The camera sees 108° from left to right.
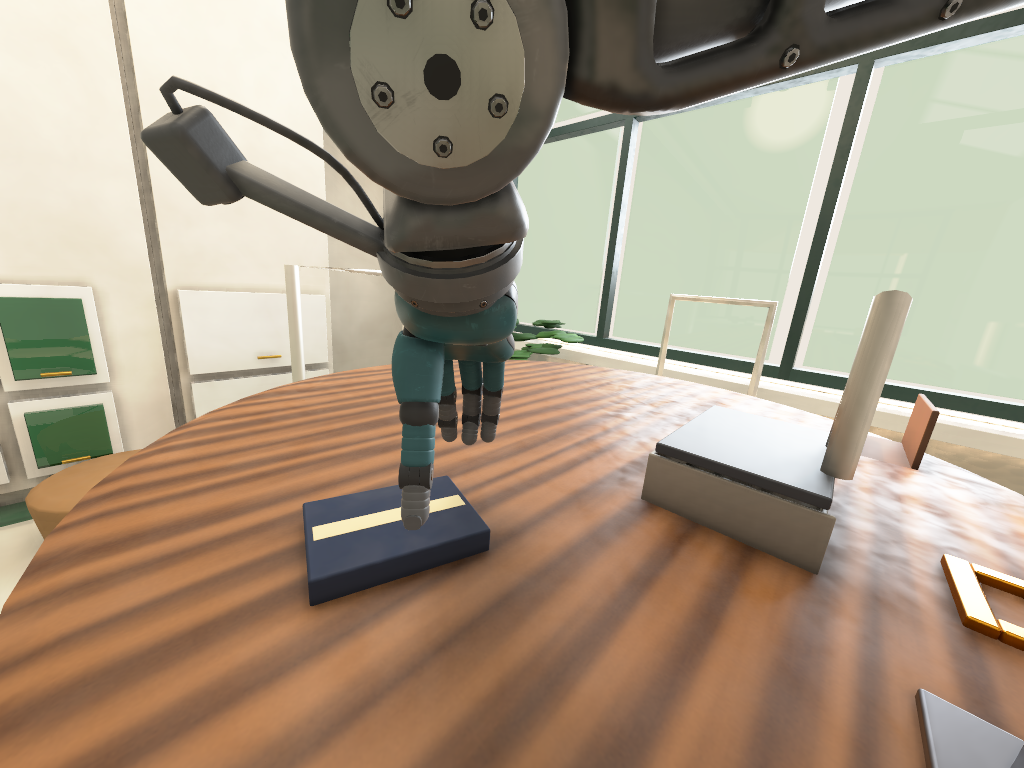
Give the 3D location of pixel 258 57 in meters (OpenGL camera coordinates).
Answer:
(-1.082, 1.393, -1.603)

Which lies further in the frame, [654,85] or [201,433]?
[201,433]

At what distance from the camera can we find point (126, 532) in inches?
10.69

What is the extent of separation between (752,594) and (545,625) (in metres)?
0.15

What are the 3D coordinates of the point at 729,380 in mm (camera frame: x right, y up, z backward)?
(1117, 18, -1929)

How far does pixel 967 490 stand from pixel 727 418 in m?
0.30

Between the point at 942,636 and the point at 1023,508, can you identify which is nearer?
the point at 942,636

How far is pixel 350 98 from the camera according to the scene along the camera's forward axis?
9.5 cm

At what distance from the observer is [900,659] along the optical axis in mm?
219

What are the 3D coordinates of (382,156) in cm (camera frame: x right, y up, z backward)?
(-3.7, 6.5, -10.7)

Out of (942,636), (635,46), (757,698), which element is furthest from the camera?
(942,636)

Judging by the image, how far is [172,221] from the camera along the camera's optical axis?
1.52 meters

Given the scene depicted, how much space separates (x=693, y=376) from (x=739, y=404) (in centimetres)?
136.7

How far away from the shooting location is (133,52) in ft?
4.43

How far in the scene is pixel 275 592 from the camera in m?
0.23

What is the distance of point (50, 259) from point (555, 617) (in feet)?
6.73

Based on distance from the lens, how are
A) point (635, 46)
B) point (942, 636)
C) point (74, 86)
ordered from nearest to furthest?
point (635, 46) → point (942, 636) → point (74, 86)

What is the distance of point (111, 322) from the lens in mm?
1456

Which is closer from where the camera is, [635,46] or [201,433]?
[635,46]

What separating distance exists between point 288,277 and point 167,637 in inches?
39.52

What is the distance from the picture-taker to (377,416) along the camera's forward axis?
21.05 inches

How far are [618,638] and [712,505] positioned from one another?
0.532 ft

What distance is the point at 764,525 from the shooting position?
11.92 inches
